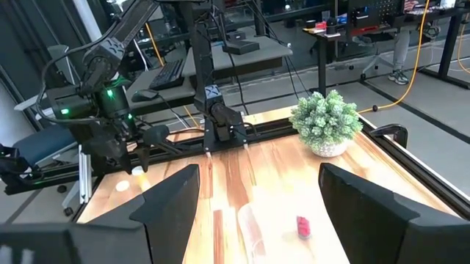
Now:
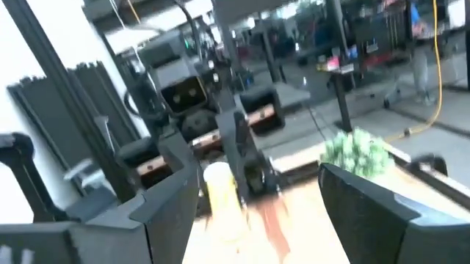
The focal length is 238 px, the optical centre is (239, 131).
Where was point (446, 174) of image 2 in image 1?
[405, 146]
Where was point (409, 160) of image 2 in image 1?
[375, 128]
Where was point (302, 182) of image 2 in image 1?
[271, 139]
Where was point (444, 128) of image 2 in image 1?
[408, 108]
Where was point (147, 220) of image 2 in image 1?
on the gripper
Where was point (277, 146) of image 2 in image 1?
[252, 103]
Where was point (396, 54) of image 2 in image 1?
[383, 28]
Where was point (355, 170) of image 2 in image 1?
[324, 129]
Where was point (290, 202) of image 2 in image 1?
[256, 156]
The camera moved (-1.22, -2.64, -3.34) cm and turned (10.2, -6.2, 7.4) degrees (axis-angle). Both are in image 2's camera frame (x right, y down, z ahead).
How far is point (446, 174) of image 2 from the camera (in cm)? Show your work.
Match in image 1: (405, 146)
Lens distortion: small
Corrected for the turn = (405, 146) rotated by (-10.2, 6.2, -7.4) degrees = (454, 167)
Disparity in x = 454 - 446 = 8 px, too small to triangulate
Estimated depth ~ 53.7 cm
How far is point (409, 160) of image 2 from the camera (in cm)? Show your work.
Match in image 1: (375, 128)
Lens distortion: small
Corrected for the turn = (375, 128) rotated by (-10.2, 6.2, -7.4) degrees = (414, 151)
Disparity in y = 151 - 160 = -9 px, too small to triangulate
Estimated depth ~ 57.5 cm
